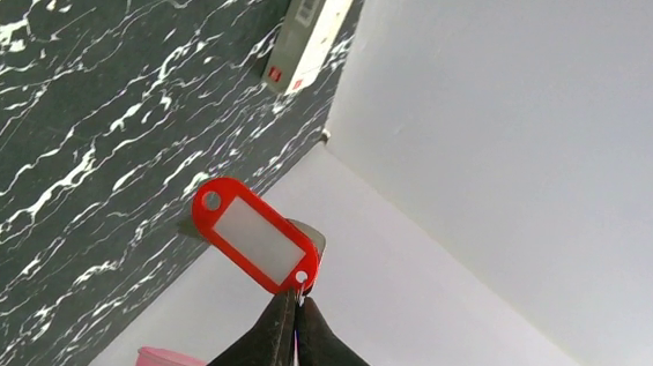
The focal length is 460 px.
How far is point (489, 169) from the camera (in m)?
0.661
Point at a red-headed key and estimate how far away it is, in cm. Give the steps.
Position in the image: (271, 249)
Edges: (197, 190), (312, 283)
Apparent size = √((312 - 197)² + (283 - 190)²) = 148 px
True size ≈ 5.0 cm
Distance = focal length · true size / apparent size = 460 · 5.0 / 148 = 15.5 cm
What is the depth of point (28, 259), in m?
0.351
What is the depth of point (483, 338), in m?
0.813
